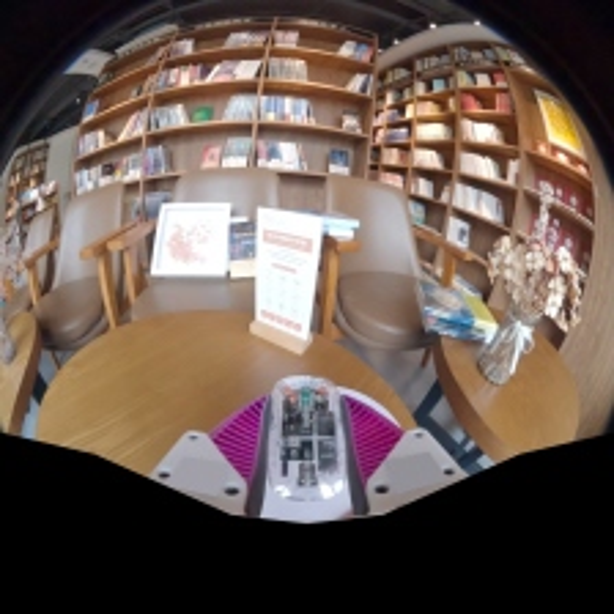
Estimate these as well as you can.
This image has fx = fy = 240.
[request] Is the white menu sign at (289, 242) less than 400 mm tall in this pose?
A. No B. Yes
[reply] B
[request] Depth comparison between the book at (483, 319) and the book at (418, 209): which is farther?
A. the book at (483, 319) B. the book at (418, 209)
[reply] B
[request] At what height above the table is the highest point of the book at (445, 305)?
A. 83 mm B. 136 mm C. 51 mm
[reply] C
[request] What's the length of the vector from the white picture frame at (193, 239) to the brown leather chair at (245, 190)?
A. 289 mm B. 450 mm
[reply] A
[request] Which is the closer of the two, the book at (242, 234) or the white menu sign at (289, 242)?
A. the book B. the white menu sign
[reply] B
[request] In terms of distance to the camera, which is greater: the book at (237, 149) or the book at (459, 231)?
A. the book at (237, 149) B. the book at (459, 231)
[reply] B
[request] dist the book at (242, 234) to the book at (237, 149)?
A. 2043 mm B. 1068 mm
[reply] B
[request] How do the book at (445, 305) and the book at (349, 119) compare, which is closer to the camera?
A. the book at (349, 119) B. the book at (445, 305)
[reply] B
